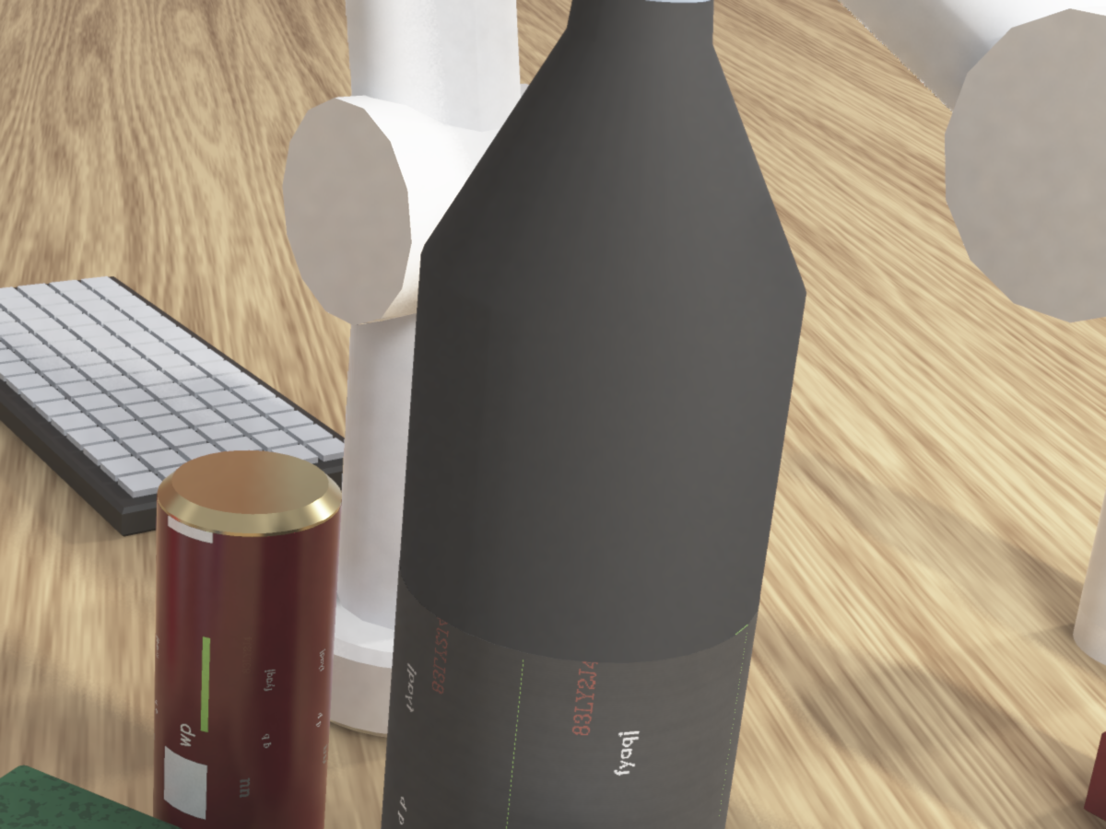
From the lens, the surface at (146,553) is about 756 mm away.
For the keyboard located at (134,396) versus the surface at (386,402), closer to the camera is the surface at (386,402).
The vector from the keyboard located at (134,396) to the surface at (348,599) has a length of 269 mm.
